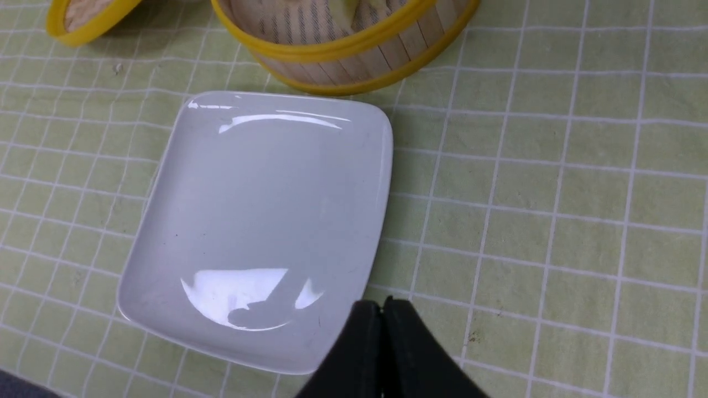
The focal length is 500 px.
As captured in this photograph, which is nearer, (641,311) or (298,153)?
(641,311)

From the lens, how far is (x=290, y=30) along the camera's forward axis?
470mm

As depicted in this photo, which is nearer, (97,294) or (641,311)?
(641,311)

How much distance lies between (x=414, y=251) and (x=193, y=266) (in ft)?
0.688

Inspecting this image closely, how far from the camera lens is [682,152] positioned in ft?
1.180

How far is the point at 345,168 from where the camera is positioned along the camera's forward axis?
1.447 ft

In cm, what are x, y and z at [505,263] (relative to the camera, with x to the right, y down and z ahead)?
(10.6, 4.2, 37.9)

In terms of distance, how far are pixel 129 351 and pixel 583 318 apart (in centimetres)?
39.7

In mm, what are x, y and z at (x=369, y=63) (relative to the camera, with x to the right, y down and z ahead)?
(4, -122, 424)

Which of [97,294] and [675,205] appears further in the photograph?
[97,294]

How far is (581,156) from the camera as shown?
38.3 centimetres

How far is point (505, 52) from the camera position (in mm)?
430

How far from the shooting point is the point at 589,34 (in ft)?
1.343

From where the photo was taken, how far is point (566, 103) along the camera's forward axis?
399 millimetres

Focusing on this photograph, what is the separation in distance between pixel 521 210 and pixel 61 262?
0.476 metres

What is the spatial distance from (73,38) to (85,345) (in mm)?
326

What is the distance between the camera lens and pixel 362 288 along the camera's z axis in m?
0.393

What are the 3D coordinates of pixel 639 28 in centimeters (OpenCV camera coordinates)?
(21.6, -14.2, 39.7)

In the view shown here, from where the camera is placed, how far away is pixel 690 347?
1.058 feet

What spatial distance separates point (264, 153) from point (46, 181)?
0.302 m

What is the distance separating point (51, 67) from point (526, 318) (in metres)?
0.665
